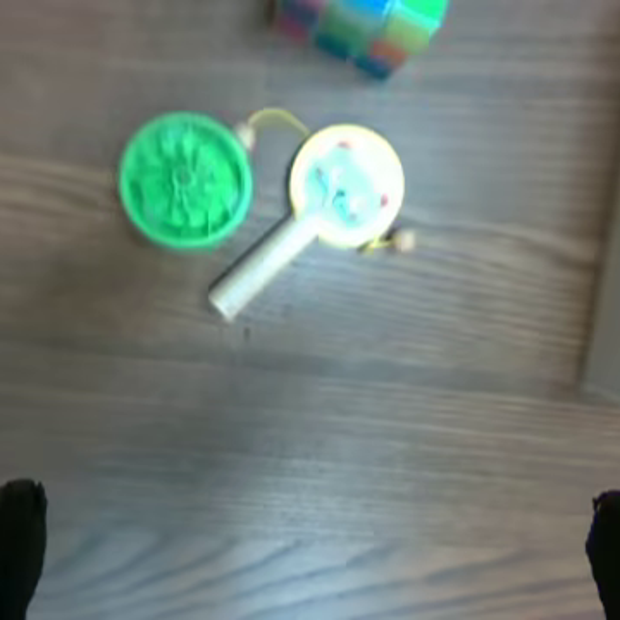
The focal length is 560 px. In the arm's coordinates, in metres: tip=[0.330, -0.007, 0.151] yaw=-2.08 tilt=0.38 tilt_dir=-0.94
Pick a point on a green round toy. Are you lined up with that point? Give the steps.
Green round toy: at (186, 174)
Going straight down, the gripper lands at: (261, 346)
Error right in the picture ≈ -0.030 m
Error up in the picture ≈ 0.072 m
Picture right, in the arm's axes = (cos(yaw), sin(yaw)) = (cos(-2.08), sin(-2.08)) = (-0.487, -0.873)
Picture up, in the arm's axes = (-sin(yaw), cos(yaw)) = (0.873, -0.487)
Move = error right * picture right + error up * picture up = -0.030 * (-0.487, -0.873) + 0.072 * (0.873, -0.487) = (0.077, -0.009) m
Target = tip + move = (0.330, -0.007) + (0.077, -0.009) = (0.407, -0.016) m
Length of the move = sqrt(0.077^2 + (-0.009)^2) = 0.078 m
Lined up (within 0.02 m)? 0.078 >= 0.02, so no
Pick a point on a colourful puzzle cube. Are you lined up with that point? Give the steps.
Colourful puzzle cube: at (371, 33)
Going straight down, the gripper lands at: (261, 346)
Error right in the picture ≈ 0.039 m
Error up in the picture ≈ 0.124 m
Picture right, in the arm's axes = (cos(yaw), sin(yaw)) = (cos(-2.08), sin(-2.08)) = (-0.487, -0.873)
Picture up, in the arm's axes = (-sin(yaw), cos(yaw)) = (0.873, -0.487)
Move = error right * picture right + error up * picture up = 0.039 * (-0.487, -0.873) + 0.124 * (0.873, -0.487) = (0.089, -0.094) m
Target = tip + move = (0.330, -0.007) + (0.089, -0.094) = (0.419, -0.101) m
Length of the move = sqrt(0.089^2 + (-0.094)^2) = 0.129 m
Lined up (within 0.02 m)? 0.129 >= 0.02, so no
